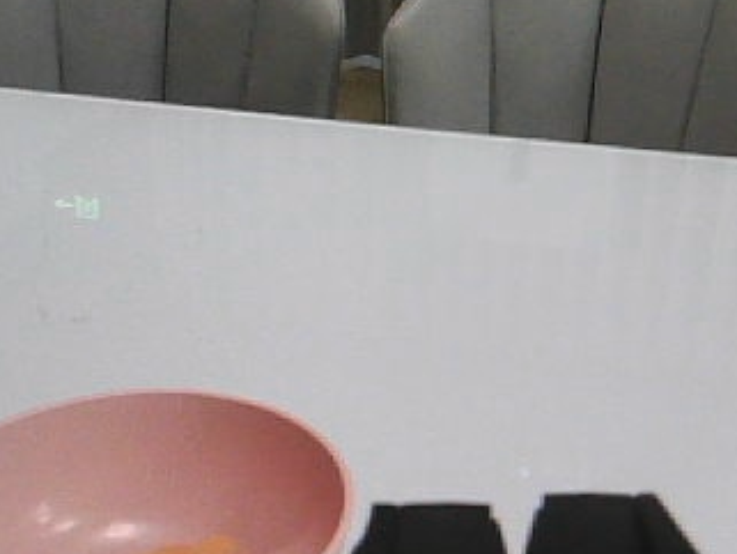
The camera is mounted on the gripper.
Depth to pixel x=109, y=488, please. Give it in cm. 38.9 centimeters
How far apart are pixel x=469, y=348 and pixel x=301, y=31 in real space, point to point (cm)? 81.0 centimeters
how far away is pixel x=180, y=155 from the camera in this shot
Give it in cm. 83.9 centimeters
Assess if pixel x=563, y=242 is at a larger distance from the camera than pixel x=386, y=387. yes
Let me know the depth of pixel x=30, y=449. Give it in cm. 39.2 centimeters
